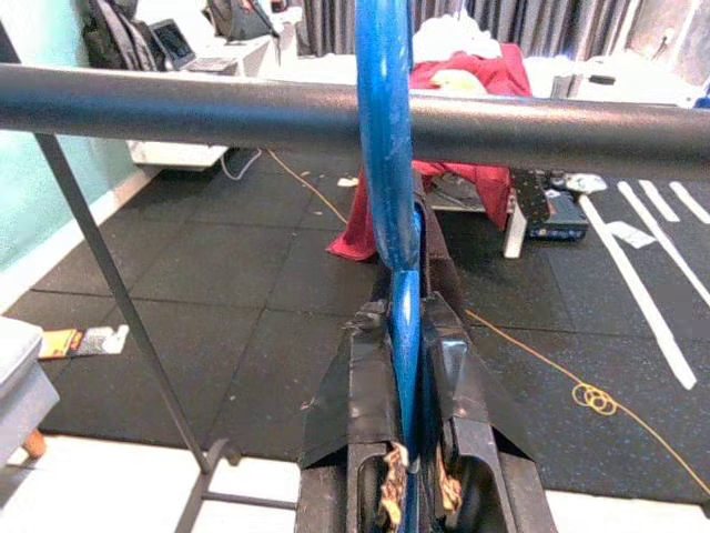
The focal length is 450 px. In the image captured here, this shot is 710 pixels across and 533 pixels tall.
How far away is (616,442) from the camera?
94.3cm

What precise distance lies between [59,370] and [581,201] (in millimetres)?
1773

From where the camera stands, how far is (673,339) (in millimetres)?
1162

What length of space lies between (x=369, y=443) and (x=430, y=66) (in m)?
1.520

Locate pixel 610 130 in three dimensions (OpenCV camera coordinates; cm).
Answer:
(6.3, -3.2, 11.1)

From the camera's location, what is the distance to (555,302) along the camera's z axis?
4.171 feet

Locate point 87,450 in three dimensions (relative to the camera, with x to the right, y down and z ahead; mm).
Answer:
(-586, 412, 966)

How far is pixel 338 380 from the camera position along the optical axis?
0.248 feet

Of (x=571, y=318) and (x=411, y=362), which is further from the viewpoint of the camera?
(x=571, y=318)

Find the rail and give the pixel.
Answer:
(168, 111)

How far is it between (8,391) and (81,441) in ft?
0.905

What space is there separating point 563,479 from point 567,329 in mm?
426

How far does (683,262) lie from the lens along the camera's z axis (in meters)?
1.405

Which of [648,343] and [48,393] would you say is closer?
[48,393]

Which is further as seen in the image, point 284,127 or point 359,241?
point 359,241

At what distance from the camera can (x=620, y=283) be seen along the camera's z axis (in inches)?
52.37

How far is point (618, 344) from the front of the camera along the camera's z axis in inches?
45.28

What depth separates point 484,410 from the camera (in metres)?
0.068
